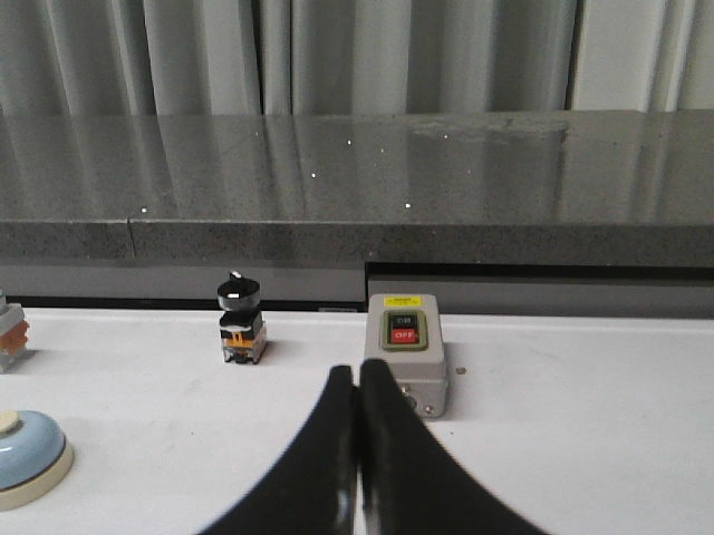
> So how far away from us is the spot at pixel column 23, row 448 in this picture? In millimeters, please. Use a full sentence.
The spot at pixel column 23, row 448 has a depth from the camera of 338 mm.
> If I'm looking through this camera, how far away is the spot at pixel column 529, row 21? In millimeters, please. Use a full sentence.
From the lens, the spot at pixel column 529, row 21 is about 1014 mm away.
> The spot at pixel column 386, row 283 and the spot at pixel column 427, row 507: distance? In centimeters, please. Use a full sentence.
distance from the spot at pixel column 386, row 283 to the spot at pixel column 427, row 507 is roughly 47.1 cm
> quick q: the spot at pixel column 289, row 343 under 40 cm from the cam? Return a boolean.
False
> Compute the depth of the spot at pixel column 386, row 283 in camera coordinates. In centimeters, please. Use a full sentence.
From the viewpoint of this photo, the spot at pixel column 386, row 283 is 53.5 cm away.
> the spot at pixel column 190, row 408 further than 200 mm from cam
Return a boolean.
True
